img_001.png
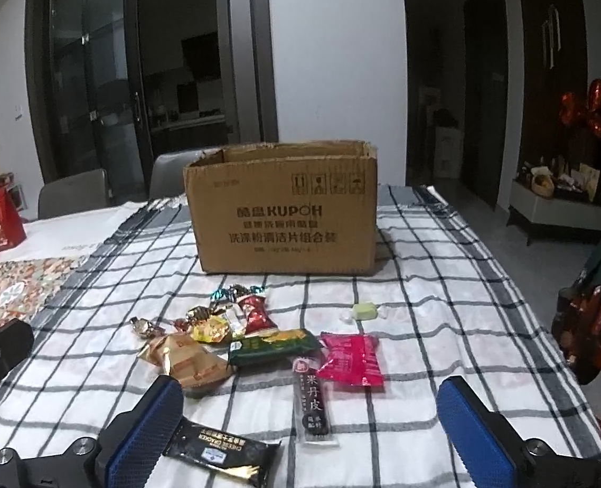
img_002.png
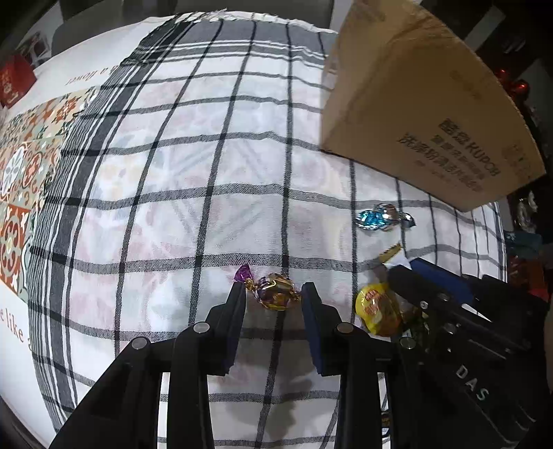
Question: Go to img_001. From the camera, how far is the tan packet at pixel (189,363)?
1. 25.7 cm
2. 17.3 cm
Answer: 1

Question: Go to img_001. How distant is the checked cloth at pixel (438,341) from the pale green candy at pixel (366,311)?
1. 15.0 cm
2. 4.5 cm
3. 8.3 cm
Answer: 3

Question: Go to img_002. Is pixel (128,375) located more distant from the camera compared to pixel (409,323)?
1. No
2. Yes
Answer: 1

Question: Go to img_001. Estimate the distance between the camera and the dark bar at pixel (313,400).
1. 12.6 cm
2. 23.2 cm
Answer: 2

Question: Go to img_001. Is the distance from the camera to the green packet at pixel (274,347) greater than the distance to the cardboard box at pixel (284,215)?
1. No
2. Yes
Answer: 1

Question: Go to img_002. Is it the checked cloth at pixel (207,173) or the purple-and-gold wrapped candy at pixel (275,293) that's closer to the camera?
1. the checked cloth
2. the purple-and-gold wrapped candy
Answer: 2

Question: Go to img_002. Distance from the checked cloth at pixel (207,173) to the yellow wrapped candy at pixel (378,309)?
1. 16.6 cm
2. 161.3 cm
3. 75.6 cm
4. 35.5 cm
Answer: 1

